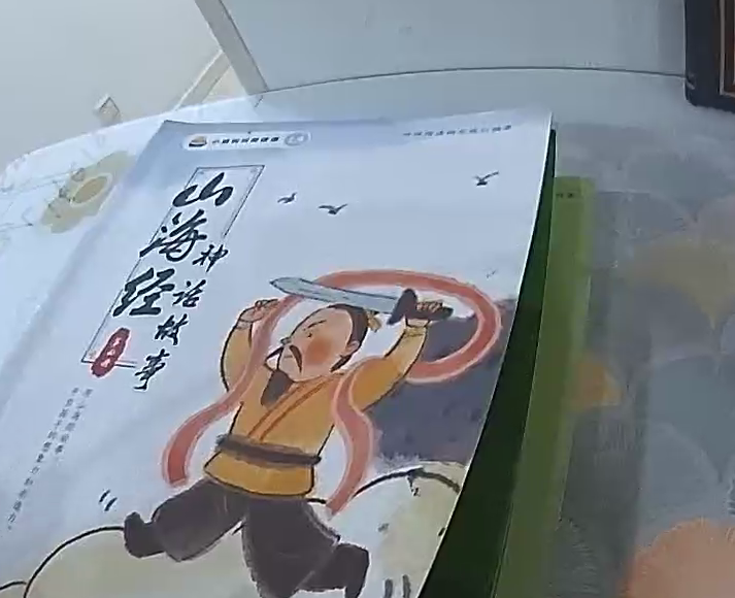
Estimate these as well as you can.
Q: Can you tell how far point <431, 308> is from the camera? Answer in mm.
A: Close to 162 millimeters.
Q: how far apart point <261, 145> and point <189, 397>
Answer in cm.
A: ~11.6 centimeters
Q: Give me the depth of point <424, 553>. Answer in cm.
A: I'd estimate 11.7 centimeters.
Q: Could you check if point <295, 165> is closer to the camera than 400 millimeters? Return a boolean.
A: True
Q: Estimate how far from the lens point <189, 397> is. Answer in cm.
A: Approximately 16.4 centimeters.
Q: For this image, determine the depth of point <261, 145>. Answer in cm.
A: It's about 24.1 centimeters away.
